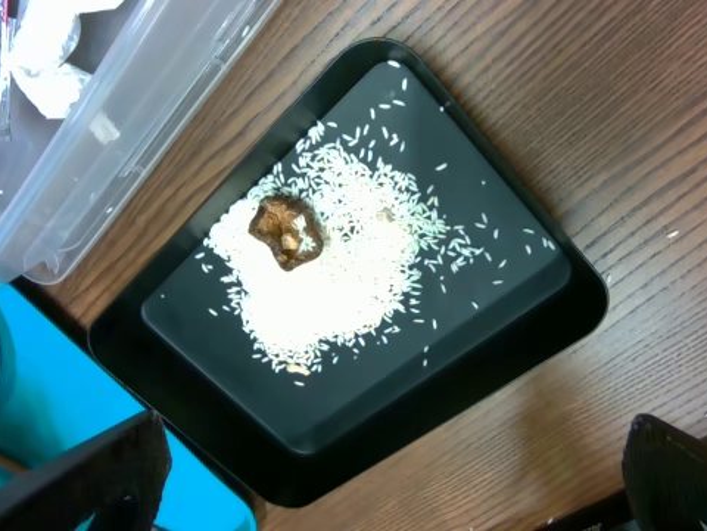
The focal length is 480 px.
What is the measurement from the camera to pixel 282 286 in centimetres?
31.2

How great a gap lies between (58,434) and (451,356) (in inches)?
13.13

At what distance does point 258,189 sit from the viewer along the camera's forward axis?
288 millimetres

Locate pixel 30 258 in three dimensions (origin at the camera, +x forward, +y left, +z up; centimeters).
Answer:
(30.0, 19.2, 0.4)

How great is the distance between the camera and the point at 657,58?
0.723 feet

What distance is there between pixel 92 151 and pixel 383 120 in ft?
0.465

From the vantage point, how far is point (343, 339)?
1.047ft

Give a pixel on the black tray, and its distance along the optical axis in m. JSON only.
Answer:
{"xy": [370, 429], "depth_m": 0.337}

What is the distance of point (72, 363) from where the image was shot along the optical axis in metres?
0.377

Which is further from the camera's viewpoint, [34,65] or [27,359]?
[27,359]

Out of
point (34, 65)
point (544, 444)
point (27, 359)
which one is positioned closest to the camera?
point (34, 65)

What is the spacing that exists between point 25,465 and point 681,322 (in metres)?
0.527

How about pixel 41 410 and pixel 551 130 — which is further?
pixel 41 410

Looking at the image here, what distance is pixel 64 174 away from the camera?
0.695ft

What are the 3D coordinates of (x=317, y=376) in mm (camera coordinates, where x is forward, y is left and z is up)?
(337, 24, -78)

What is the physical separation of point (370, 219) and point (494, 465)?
206 millimetres

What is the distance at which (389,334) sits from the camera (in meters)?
0.310

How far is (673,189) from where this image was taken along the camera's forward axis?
24.2cm
